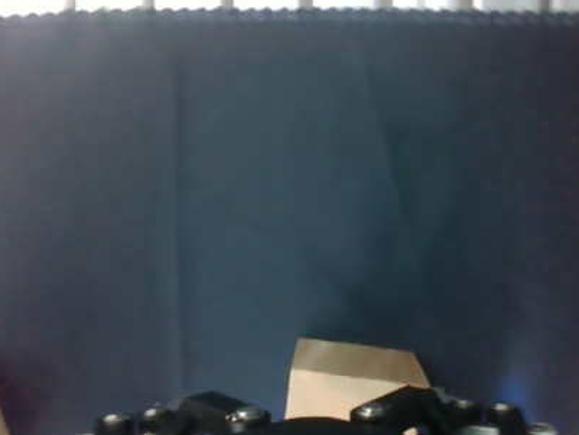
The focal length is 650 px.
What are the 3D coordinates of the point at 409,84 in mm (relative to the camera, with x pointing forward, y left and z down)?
(321, -59, -66)

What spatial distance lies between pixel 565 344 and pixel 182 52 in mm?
239

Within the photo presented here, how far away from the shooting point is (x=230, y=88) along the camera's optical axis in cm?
32.7

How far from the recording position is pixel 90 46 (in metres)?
0.332

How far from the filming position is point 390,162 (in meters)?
0.322

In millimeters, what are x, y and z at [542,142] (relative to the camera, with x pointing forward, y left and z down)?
(316, -125, -37)

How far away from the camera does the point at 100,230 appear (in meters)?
0.333

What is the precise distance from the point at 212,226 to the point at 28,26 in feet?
0.445

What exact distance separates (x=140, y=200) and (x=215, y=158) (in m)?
0.043

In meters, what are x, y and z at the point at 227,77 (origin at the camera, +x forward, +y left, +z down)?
(0.327, 0.031, -0.070)

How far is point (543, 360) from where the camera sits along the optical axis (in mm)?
318

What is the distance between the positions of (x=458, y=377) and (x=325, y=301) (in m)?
0.076

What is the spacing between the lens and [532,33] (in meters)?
0.316

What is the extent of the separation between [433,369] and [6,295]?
0.218 metres

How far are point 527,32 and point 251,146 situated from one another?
0.147 meters

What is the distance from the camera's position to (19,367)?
33.8cm

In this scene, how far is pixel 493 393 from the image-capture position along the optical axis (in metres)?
0.320

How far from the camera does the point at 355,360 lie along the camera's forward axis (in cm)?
29.5
